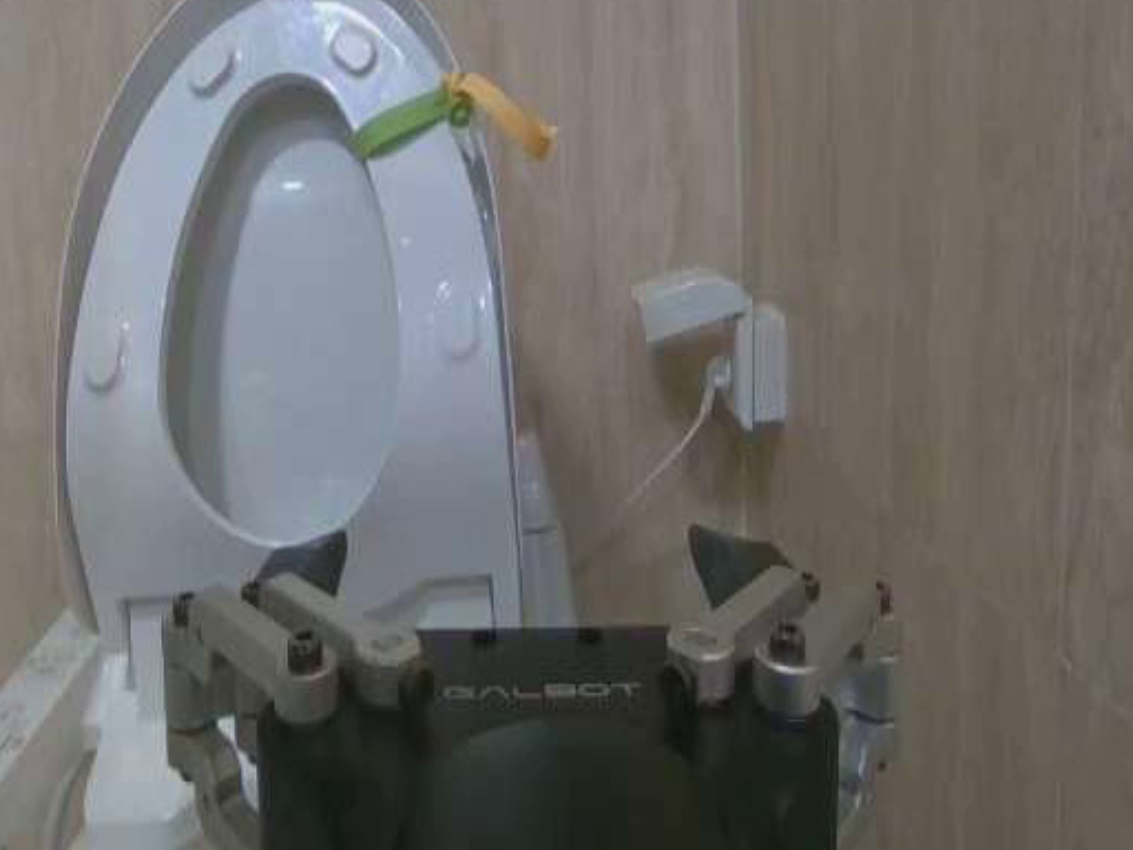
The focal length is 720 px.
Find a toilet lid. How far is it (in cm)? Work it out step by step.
Pixel: (282, 377)
Edges: (61, 304), (497, 267)
Span in pixels = sqrt((497 - 61)**2 + (304 - 267)**2) = 438 px
Actual span ~ 36.9 cm
Depth = focal length * actual span / span in pixels = 720 * 36.9 / 438 = 60.7 cm
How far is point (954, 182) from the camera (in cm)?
47.2
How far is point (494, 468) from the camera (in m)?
0.563
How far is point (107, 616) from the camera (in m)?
0.615
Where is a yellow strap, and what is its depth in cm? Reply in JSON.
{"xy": [518, 122], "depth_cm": 57.9}
